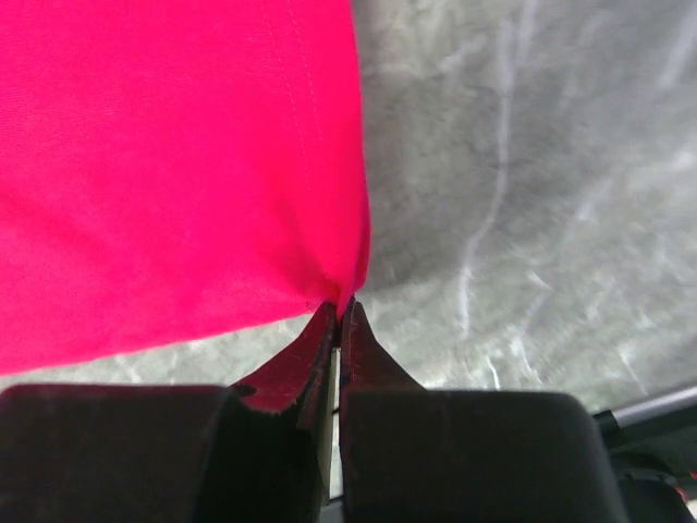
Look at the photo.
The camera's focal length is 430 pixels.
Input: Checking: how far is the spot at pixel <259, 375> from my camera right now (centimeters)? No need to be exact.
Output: 8 centimeters
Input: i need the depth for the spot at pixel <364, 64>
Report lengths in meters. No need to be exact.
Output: 0.11 meters
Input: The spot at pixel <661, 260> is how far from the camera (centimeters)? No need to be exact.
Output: 15 centimeters
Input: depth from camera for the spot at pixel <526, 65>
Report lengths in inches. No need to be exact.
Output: 5 inches
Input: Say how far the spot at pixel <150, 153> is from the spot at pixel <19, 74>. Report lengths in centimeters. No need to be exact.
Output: 4 centimeters
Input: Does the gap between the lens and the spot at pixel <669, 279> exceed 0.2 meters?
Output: no
